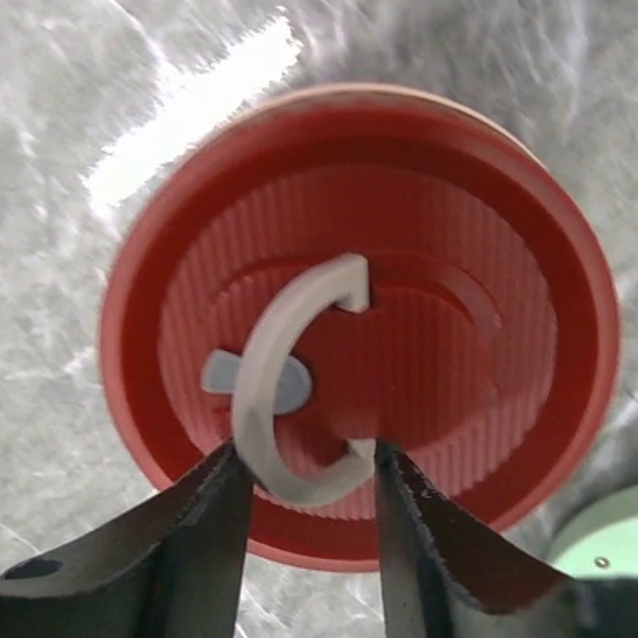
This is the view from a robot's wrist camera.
lateral delta fingertips to the red lid at [478, 360]
[A] 0.037 m right [B] 0.037 m left
Answer:
A
fingertips to the cream loop handle at [338, 282] under 0.03 m?
[A] Yes [B] No
Answer:
B
How far ahead along the tool axis is the red lid at [478, 360] from the TCP? Give it in m.
Answer:
0.013 m
